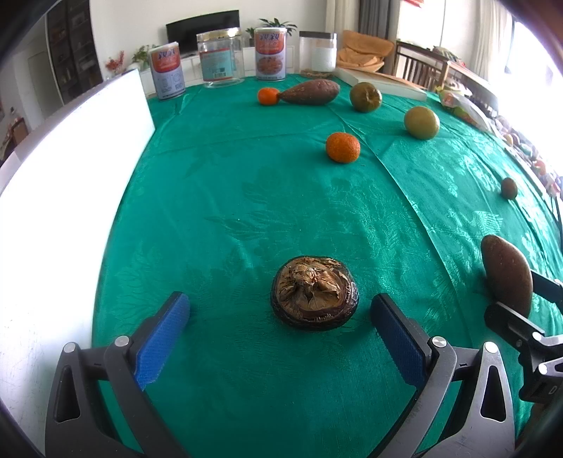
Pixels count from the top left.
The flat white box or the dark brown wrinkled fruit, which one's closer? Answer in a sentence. Of the dark brown wrinkled fruit and the flat white box, the lower depth value goes to the dark brown wrinkled fruit.
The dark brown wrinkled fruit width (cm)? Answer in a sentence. The span of the dark brown wrinkled fruit from edge to edge is 4.2cm.
